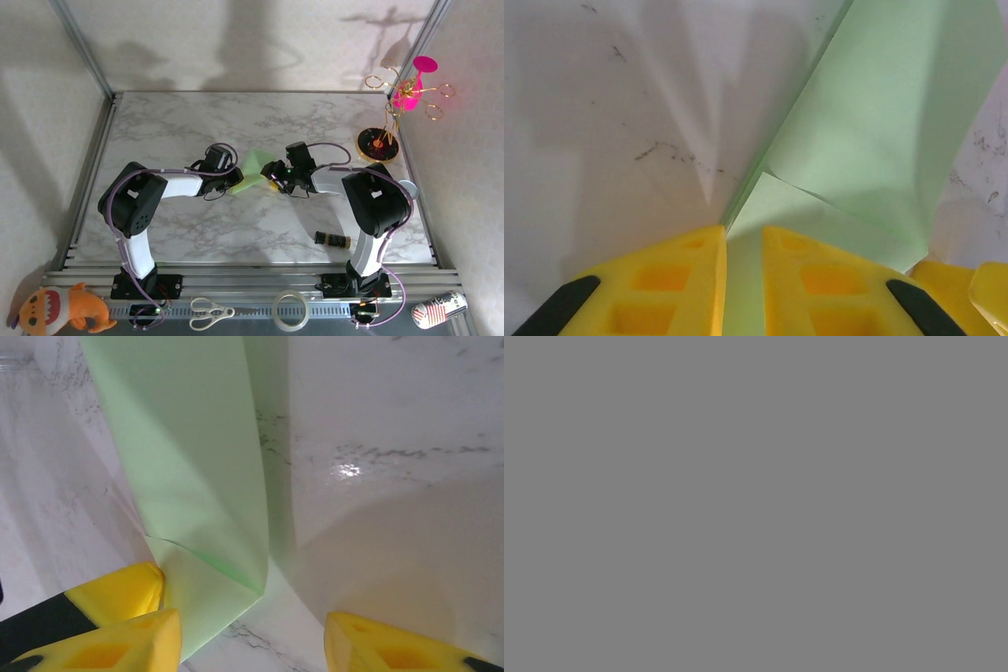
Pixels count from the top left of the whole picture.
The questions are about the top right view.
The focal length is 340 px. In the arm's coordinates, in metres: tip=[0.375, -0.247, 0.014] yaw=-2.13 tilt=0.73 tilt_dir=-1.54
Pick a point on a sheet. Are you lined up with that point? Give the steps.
Sheet: pixel (890, 103)
Going straight down, the gripper lands at: (739, 240)
Error right in the picture ≈ 0.068 m
Error up in the picture ≈ 0.038 m
Picture right, in the arm's axes = (cos(yaw), sin(yaw)) = (cos(-2.13), sin(-2.13)) = (-0.531, -0.848)
Picture up, in the arm's axes = (-sin(yaw), cos(yaw)) = (0.848, -0.531)
Move = error right × picture right + error up × picture up = 0.068 × (-0.531, -0.848) + 0.038 × (0.848, -0.531) = (-0.004, -0.078) m
Goal = tip + move = (0.375, -0.247) + (-0.004, -0.078) = (0.371, -0.325) m
Distance to move = √((-0.004)² + (-0.078)²) = 0.078 m
Lined up (within 0.02 m)? 0.078 ≥ 0.02, so no
